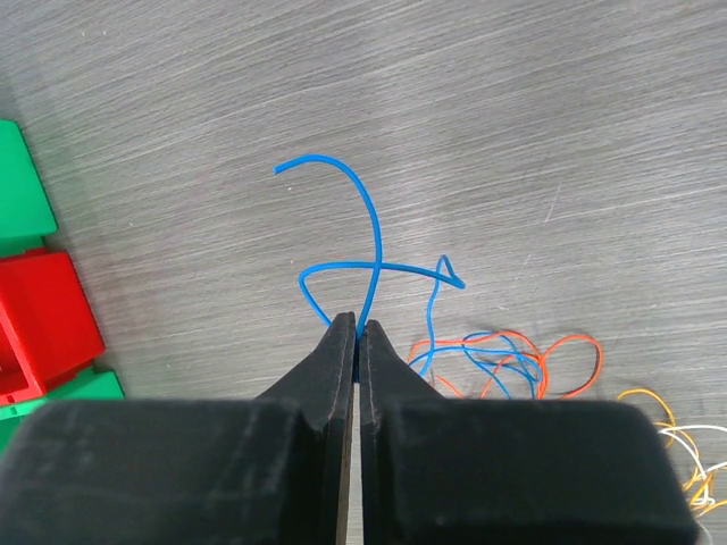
depth from camera for pixel (670, 209)
[mm] A rough figure will do.
283 mm

What's the camera depth reading for pixel (232, 143) in mm? A rough figure will do.
347 mm

Which one is closer up, pixel (307, 436) or pixel (206, 81)?
pixel (307, 436)

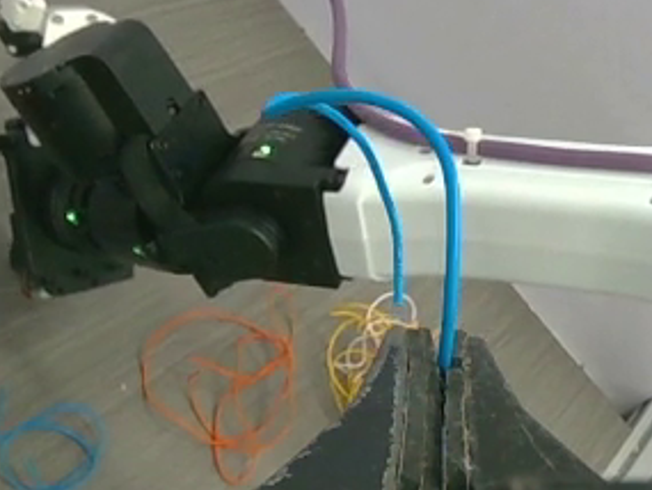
depth from camera for pixel (44, 456)
[mm] A rough figure will do.
554 mm

What's the camera depth reading for pixel (213, 470) in mm? A rough figure will do.
598 mm

Which one is closer up, pixel (78, 275) or pixel (358, 37)?
pixel (78, 275)

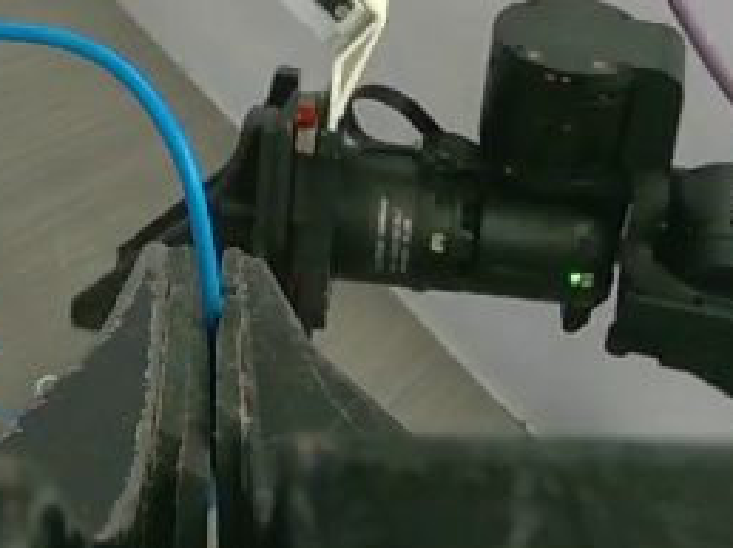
depth from camera for pixel (217, 21)
[mm] A rough figure will do.
1015 mm

What's the camera depth reading for pixel (1, 15) in mm? A rough figure will do.
920 mm

Which one is closer up, pixel (325, 379) or pixel (436, 129)?
pixel (325, 379)

